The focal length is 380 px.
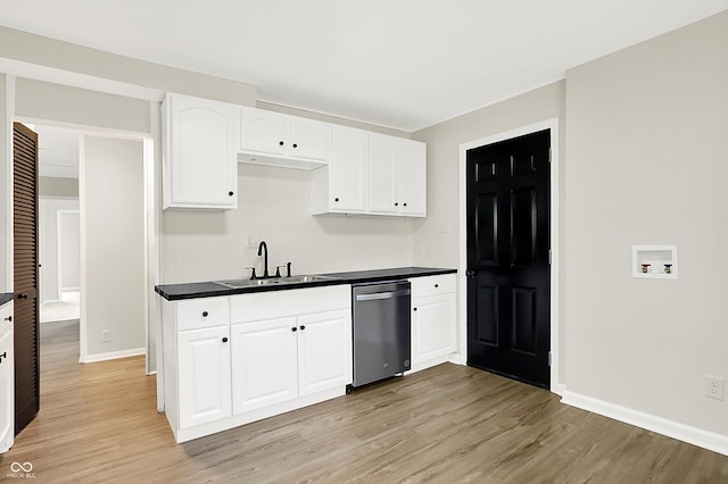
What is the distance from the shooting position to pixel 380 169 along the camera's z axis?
12.5 feet

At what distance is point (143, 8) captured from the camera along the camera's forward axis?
2125 millimetres

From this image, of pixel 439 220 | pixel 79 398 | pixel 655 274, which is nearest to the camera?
pixel 655 274

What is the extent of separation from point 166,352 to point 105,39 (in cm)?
211

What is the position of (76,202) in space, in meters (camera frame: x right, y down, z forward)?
(-6.72, -0.92, 9.01)

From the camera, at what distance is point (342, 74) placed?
300cm

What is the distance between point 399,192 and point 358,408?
2120 millimetres

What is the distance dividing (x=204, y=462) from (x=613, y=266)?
9.59ft

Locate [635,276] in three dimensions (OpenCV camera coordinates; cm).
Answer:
(184, 23, 261)

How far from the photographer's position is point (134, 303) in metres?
4.40

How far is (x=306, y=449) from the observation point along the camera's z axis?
2322 mm

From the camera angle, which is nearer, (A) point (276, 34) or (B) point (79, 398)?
(A) point (276, 34)

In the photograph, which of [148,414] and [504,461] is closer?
[504,461]

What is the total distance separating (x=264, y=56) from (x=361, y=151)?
1.26 meters

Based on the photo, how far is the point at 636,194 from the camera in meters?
2.59

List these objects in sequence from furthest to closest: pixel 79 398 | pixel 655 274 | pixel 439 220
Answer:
pixel 439 220 → pixel 79 398 → pixel 655 274

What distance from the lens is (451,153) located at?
406cm

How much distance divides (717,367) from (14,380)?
430 centimetres

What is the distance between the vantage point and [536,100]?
10.8 feet

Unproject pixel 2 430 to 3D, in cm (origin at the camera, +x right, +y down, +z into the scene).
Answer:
(-203, 106, 216)

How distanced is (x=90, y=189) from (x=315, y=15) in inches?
135

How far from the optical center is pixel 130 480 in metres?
2.01

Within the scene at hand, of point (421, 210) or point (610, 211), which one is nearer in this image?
point (610, 211)
